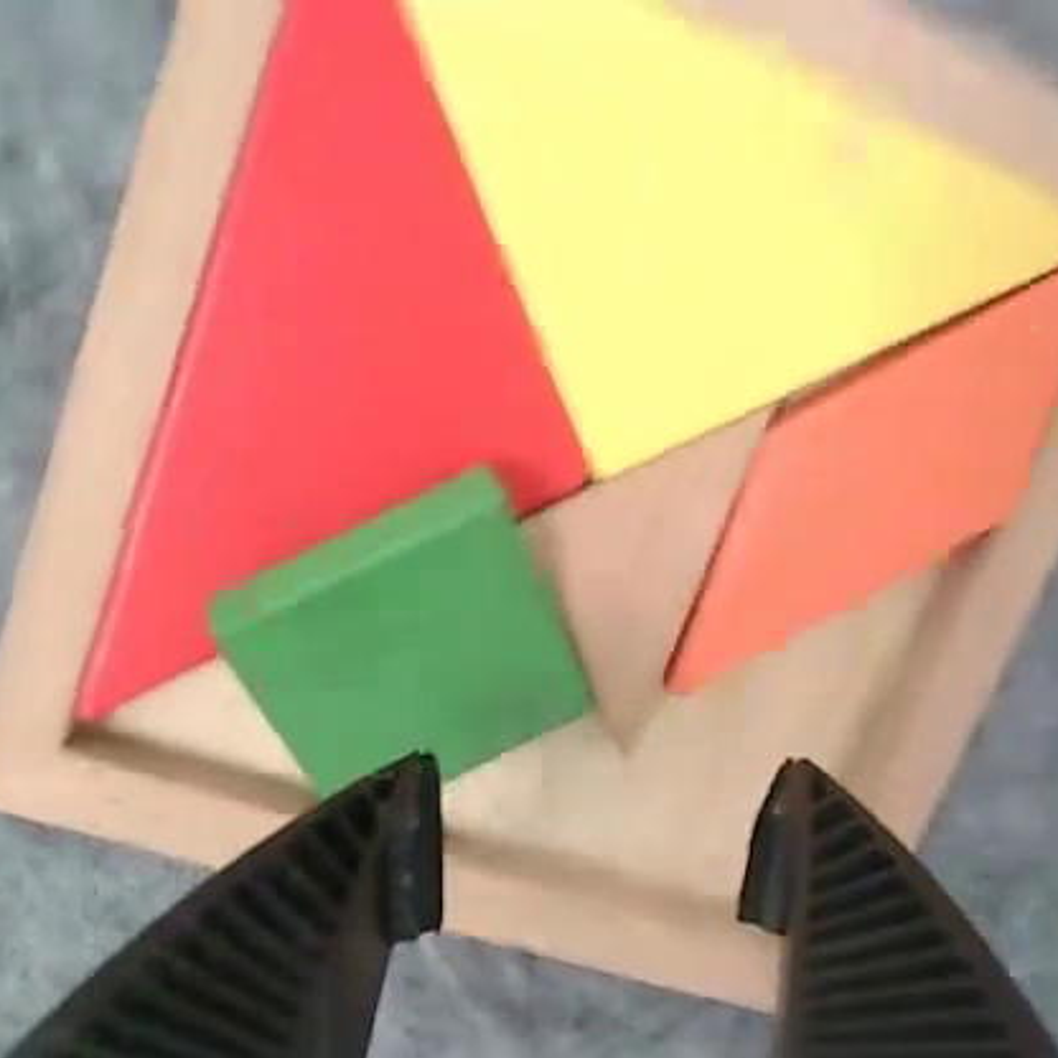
For a 0.02m opening, is the green square narrow enough? Answer: Nope
The green square is how far from the camera? Answer: 0.133m
How much is the distance from the yellow triangle at (705, 204) to the red triangle at (339, 331)? Answer: 0.044m
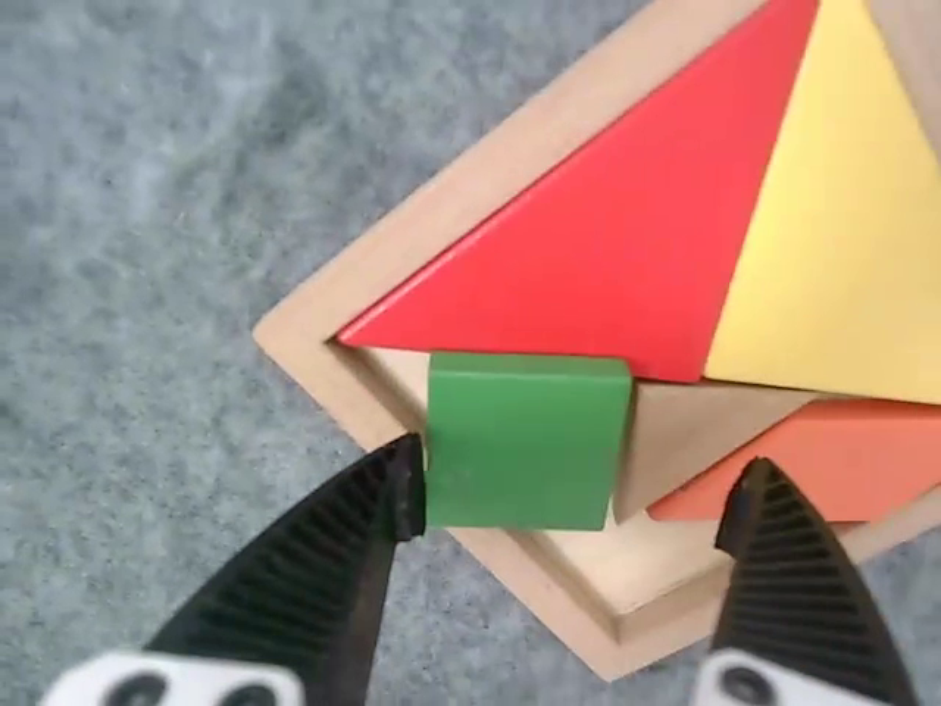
The square wooden tray is how far from the camera? Answer: 0.112m
How much is the distance from the yellow triangle at (838, 250) to the square wooden tray at (443, 221)? Answer: 0.068m
